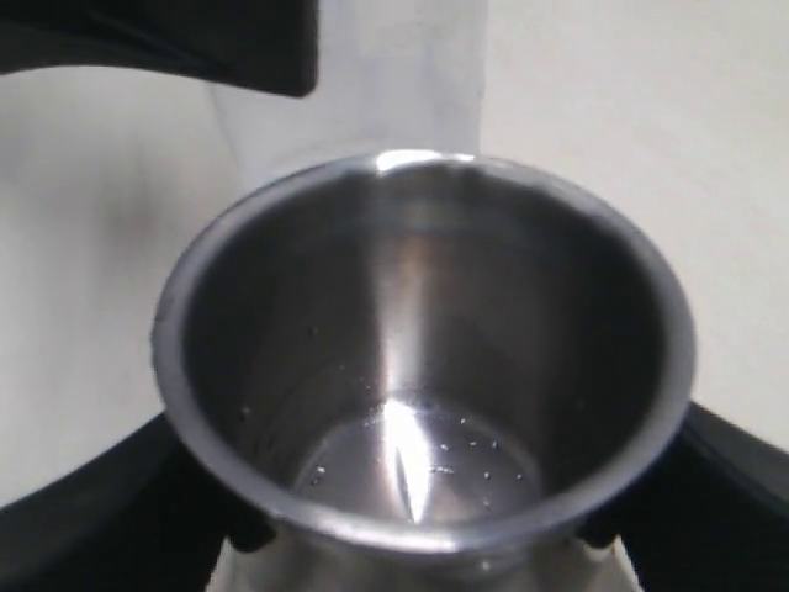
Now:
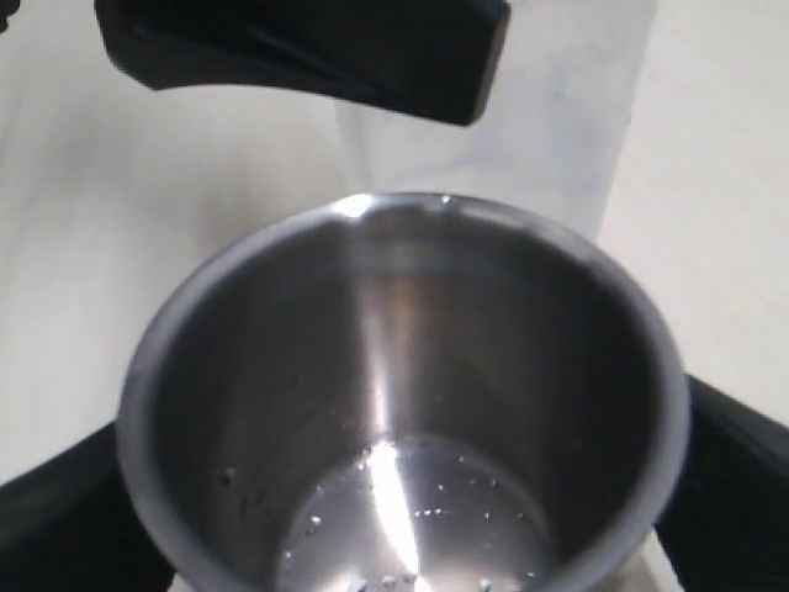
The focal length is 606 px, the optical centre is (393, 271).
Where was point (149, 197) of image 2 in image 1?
[49, 192]
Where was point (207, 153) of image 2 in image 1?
[111, 146]
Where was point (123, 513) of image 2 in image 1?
on the gripper
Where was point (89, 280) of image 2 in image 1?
out of view
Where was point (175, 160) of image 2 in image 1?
[77, 154]
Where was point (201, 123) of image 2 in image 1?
[106, 116]
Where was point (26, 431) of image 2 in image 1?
out of view
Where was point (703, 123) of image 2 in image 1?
[598, 101]
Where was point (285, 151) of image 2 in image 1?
[192, 140]
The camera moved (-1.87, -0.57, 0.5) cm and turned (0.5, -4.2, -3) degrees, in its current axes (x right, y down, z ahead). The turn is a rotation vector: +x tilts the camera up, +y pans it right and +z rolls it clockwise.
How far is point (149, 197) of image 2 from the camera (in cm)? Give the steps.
Same point in image 1: (49, 192)
Lens distortion: small
With the camera's turn undone = (49, 192) rotated by (-0.5, 4.2, 3) degrees = (110, 184)
Disparity in x = 110 − 149 = -39 px
Pixels from centre = 110 − 393 = -283 px
Depth = (focal length × move right − pixels from centre × move ahead) / disparity = (606 × (-1.87) − (-283) × 0.5) / (-39) = (-1133.22 − (-141.5)) / (-39) = -991.72 / (-39) = 25.4 cm
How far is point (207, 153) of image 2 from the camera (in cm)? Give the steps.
Same point in image 1: (111, 146)
Lens distortion: small
With the camera's turn undone = (111, 146) rotated by (-0.5, 4.2, 3) degrees = (170, 142)
Disparity in x = 170 − 207 = -37 px
Pixels from centre = 170 − 393 = -223 px
Depth = (focal length × move right − pixels from centre × move ahead) / disparity = (606 × (-1.87) − (-223) × 0.5) / (-37) = (-1133.22 − (-111.5)) / (-37) = -1021.72 / (-37) = 27.6 cm
